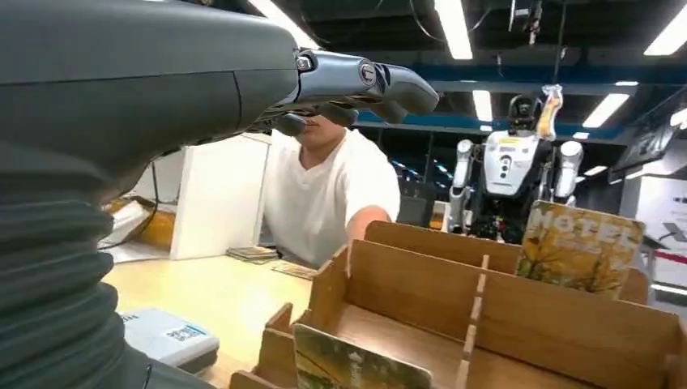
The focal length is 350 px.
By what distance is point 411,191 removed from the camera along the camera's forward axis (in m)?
1.345

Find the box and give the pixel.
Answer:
[486, 325]

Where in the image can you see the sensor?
(171, 335)

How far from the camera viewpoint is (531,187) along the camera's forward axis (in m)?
1.873

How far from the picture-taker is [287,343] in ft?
0.576
